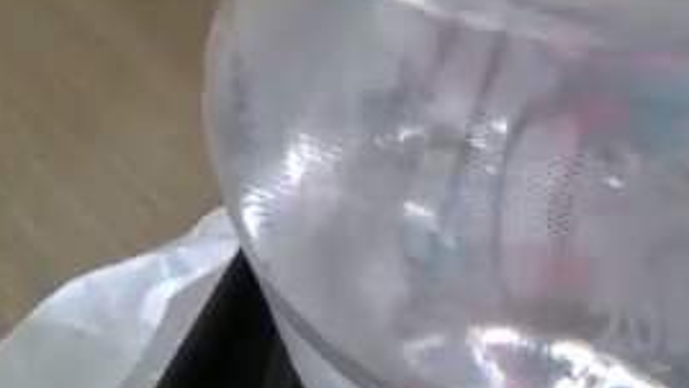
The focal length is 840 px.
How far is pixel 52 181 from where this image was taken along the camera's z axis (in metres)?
0.361

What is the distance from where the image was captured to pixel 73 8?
0.419 metres

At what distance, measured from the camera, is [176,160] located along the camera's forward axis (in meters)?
0.359

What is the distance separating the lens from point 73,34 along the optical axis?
1.342ft

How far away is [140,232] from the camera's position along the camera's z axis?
34.1cm

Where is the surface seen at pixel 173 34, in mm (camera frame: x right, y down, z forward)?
(-76, -73, 401)

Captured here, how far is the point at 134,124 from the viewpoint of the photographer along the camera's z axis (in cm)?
37.3

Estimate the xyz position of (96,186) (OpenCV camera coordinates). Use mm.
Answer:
(-98, -3, 356)

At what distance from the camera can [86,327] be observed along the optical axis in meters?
0.266

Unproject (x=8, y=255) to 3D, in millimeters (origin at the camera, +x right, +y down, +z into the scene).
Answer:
(-127, 24, 342)

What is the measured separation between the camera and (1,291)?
13.11 inches

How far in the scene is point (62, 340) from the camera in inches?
10.50
